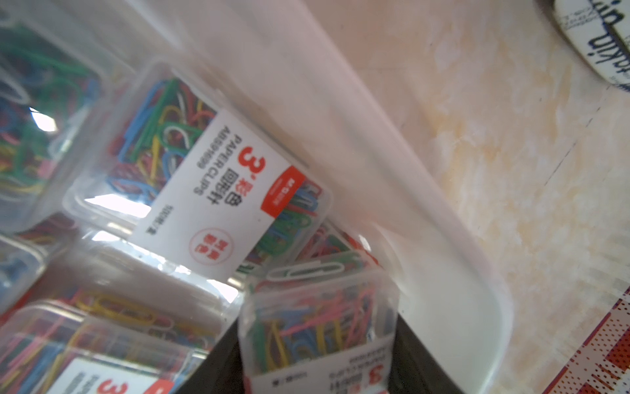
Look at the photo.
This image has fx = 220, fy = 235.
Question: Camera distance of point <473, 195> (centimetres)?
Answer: 15.4 centimetres

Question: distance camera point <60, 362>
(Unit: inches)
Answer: 2.8 inches

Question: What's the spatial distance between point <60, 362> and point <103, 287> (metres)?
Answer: 0.023 metres

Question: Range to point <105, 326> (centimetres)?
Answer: 7.9 centimetres

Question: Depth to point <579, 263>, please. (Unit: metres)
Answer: 0.250 metres

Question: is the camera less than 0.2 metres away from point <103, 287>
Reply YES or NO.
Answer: YES

